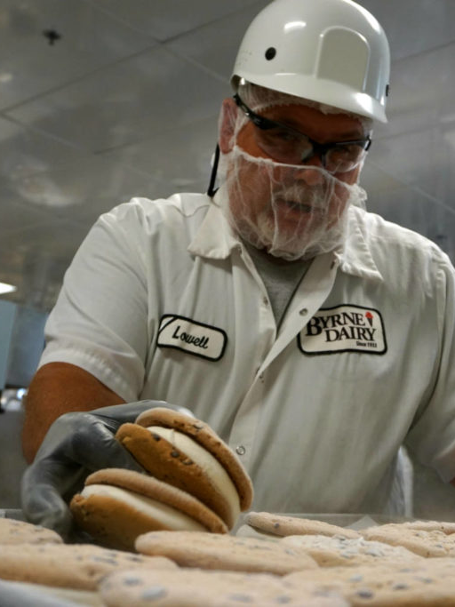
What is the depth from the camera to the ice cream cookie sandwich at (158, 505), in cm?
84.9
